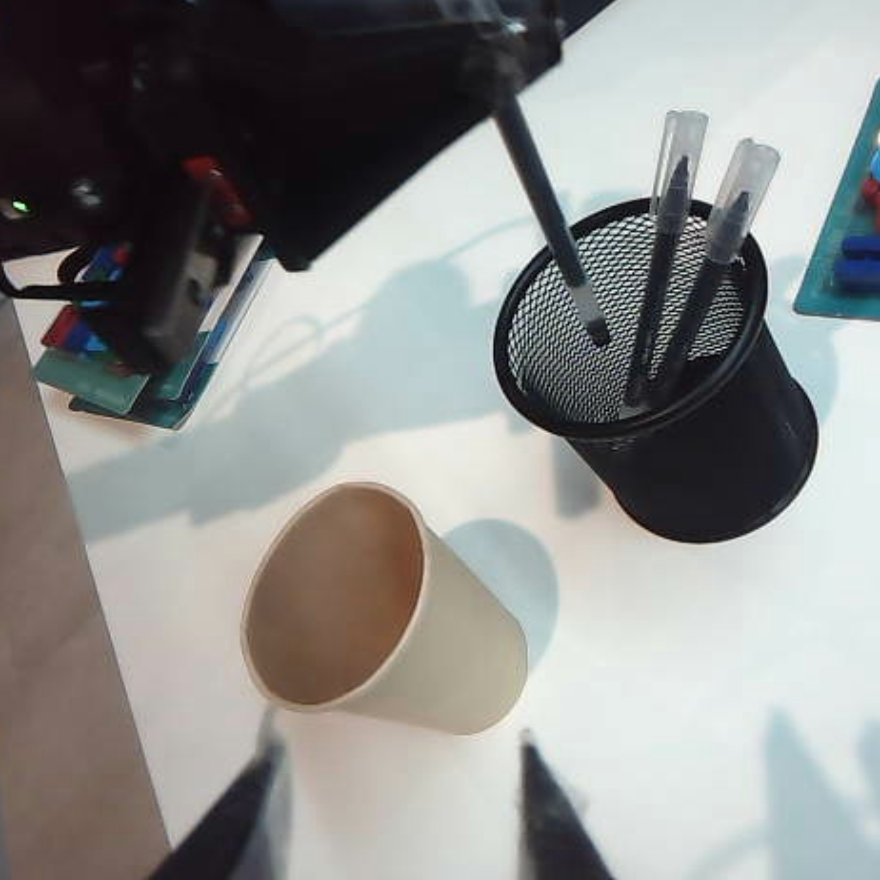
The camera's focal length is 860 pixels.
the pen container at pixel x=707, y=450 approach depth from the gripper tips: 16.9 cm
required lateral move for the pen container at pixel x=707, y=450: right
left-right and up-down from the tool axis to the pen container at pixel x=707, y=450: 7.8 cm right, then 7.1 cm down
